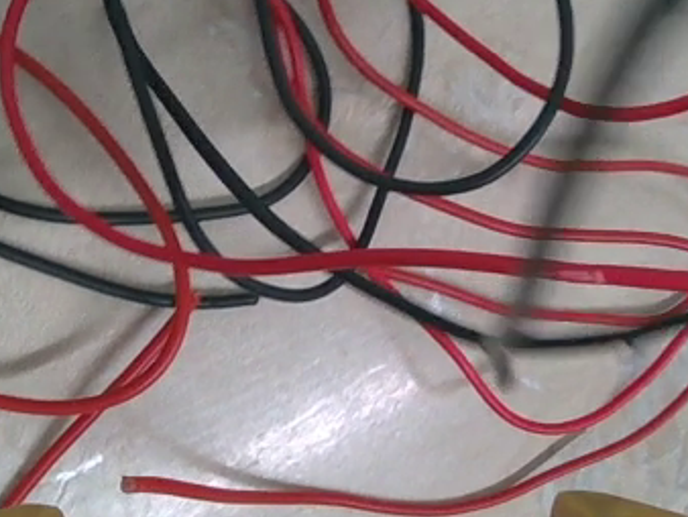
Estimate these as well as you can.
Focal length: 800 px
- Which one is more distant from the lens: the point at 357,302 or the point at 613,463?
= point at 613,463
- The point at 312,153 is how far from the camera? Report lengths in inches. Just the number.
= 7.8
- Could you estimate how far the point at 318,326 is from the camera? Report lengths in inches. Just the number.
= 8.0
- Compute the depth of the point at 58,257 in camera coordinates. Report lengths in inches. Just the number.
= 6.7
